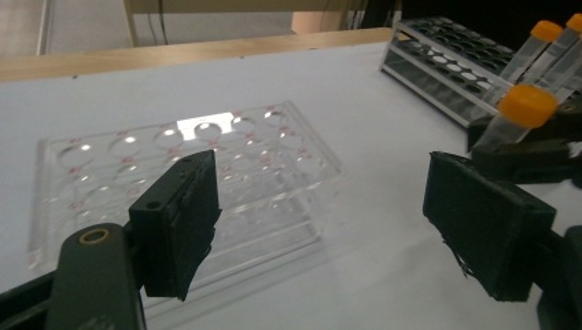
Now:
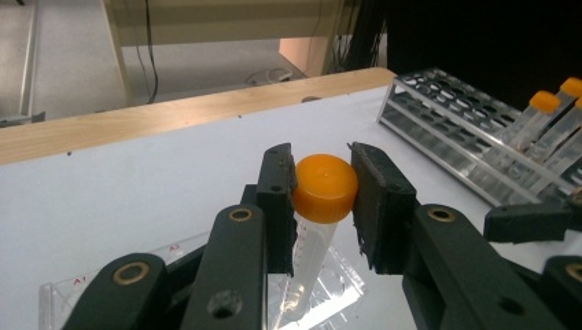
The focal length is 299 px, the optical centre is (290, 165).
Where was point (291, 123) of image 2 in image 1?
[292, 65]
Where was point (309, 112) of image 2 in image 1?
[311, 57]
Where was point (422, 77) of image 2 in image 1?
[427, 23]
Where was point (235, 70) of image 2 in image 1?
hidden
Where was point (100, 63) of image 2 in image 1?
[113, 34]
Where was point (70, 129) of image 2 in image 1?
[77, 62]
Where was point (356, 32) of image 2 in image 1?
[368, 8]
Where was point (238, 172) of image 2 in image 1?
[236, 102]
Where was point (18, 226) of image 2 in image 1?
[24, 129]
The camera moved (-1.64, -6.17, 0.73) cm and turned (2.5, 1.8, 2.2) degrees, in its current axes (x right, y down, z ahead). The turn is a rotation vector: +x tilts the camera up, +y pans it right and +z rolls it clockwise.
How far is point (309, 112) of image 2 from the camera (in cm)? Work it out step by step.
Same point in image 1: (311, 57)
Lens distortion: small
With the camera's turn undone = (311, 57) rotated by (-2.5, -1.8, -2.2) degrees = (297, 71)
Disparity in y = 71 - 112 = -41 px
Pixels from centre = 71 - 165 = -94 px
Depth = (focal length * move down - pixels from centre * move ahead) / disparity = (299 * (-6.17) - (-94) * 0.73) / (-41) = (-1844.83 - (-68.62)) / (-41) = -1776.21 / (-41) = 43.3 cm
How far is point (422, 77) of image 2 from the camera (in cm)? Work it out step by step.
Same point in image 1: (427, 23)
Lens distortion: small
With the camera's turn undone = (427, 23) rotated by (-2.5, -1.8, -2.2) degrees = (408, 36)
Disparity in y = 36 - 77 = -41 px
Pixels from centre = 36 - 165 = -129 px
Depth = (focal length * move down - pixels from centre * move ahead) / disparity = (299 * (-6.17) - (-129) * 0.73) / (-41) = (-1844.83 - (-94.17)) / (-41) = -1750.66 / (-41) = 42.7 cm
